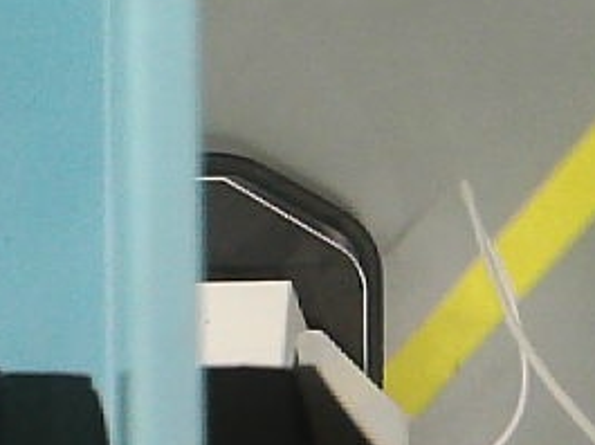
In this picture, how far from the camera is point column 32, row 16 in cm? 19.3
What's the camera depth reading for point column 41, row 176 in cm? 19.4
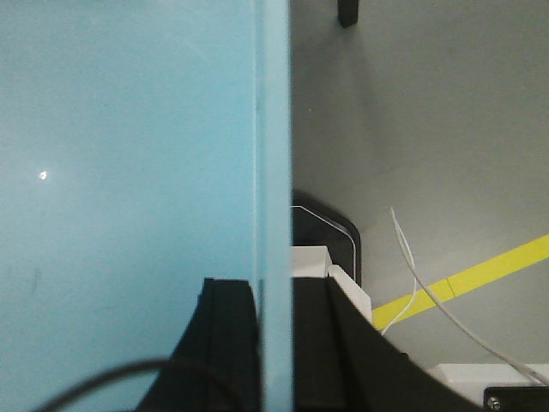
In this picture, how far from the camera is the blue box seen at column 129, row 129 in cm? 20.5
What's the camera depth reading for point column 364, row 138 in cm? 101.0
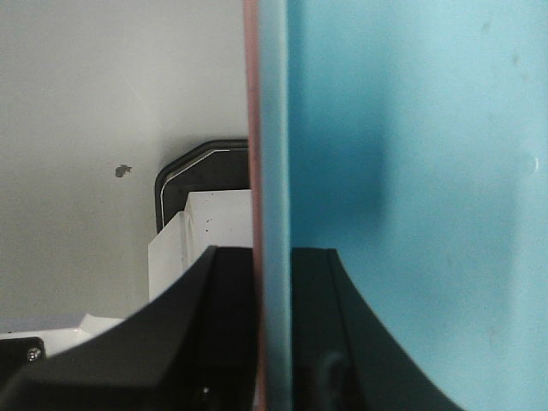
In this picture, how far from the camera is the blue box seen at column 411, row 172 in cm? 17.1
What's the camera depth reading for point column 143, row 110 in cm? 95.1
